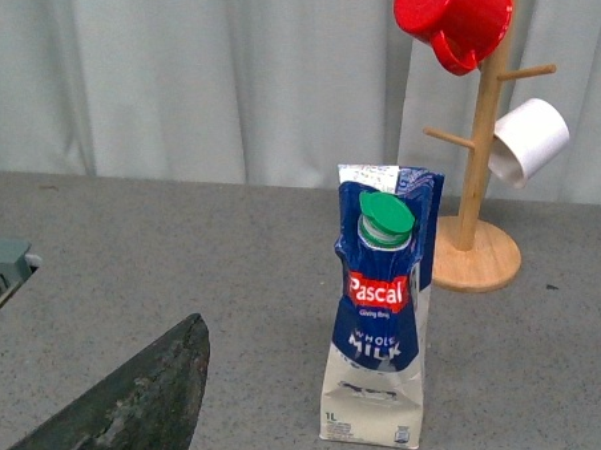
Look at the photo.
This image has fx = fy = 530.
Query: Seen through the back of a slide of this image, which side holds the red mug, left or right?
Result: left
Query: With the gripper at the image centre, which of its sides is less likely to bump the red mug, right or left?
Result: left
